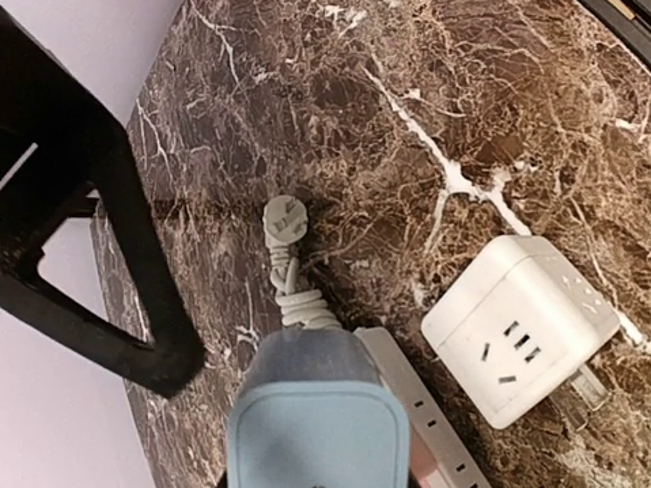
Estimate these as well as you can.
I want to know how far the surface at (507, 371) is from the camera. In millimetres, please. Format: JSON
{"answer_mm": 159}
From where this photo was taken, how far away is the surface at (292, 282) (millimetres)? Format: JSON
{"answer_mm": 307}
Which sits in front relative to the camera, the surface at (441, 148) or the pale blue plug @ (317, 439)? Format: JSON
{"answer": "pale blue plug @ (317, 439)"}
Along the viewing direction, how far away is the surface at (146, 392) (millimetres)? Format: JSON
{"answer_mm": 572}
